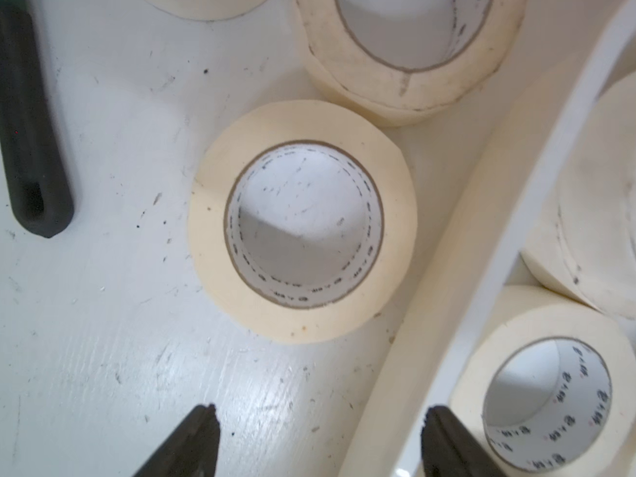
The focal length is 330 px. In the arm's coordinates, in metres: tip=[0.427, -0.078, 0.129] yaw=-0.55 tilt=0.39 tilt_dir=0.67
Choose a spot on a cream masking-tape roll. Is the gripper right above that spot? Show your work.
Cream masking-tape roll: at (302, 223)
Spot straight below the gripper: (301, 323)
Gap right in the picture ≈ 0.005 m
Gap up in the picture ≈ 0.048 m
Picture right, in the arm's axes = (cos(yaw), sin(yaw)) = (cos(-0.55), sin(-0.55)) = (0.853, -0.523)
Picture up, in the arm's axes = (-sin(yaw), cos(yaw)) = (0.523, 0.853)
Move = gap right * picture right + gap up * picture up = 0.005 * (0.853, -0.523) + 0.048 * (0.523, 0.853) = (0.029, 0.038) m
Goal = tip + move = (0.427, -0.078) + (0.029, 0.038) = (0.456, -0.040) m
Length of the move = sqrt(0.029^2 + 0.038^2) = 0.048 m
Lined up (within 0.02 m)? 0.048 >= 0.02, so no
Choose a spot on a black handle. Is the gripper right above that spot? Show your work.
Black handle: at (4, 31)
Spot straight below the gripper: (301, 323)
Gap right in the picture ≈ -0.140 m
Gap up in the picture ≈ 0.138 m
Picture right, in the arm's axes = (cos(yaw), sin(yaw)) = (cos(-0.55), sin(-0.55)) = (0.853, -0.523)
Picture up, in the arm's axes = (-sin(yaw), cos(yaw)) = (0.523, 0.853)
Move = gap right * picture right + gap up * picture up = -0.140 * (0.853, -0.523) + 0.138 * (0.523, 0.853) = (-0.047, 0.191) m
Goal = tip + move = (0.427, -0.078) + (-0.047, 0.191) = (0.380, 0.113) m
Length of the move = sqrt((-0.047)^2 + 0.191^2) = 0.197 m
Lined up (within 0.02 m)? 0.197 >= 0.02, so no
